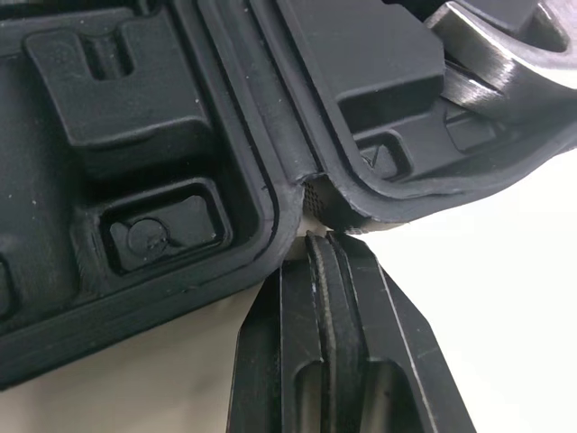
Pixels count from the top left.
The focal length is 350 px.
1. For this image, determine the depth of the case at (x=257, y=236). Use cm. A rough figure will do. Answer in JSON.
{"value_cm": 7}
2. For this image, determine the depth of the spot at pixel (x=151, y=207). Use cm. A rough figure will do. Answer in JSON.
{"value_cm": 9}
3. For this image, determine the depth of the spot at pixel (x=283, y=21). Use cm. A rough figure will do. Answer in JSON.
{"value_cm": 8}
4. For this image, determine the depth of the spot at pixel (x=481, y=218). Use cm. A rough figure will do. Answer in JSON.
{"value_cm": 12}
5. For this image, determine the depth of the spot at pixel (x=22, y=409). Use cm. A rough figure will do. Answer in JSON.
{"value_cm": 7}
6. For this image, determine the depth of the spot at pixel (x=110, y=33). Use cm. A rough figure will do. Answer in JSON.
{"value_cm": 8}
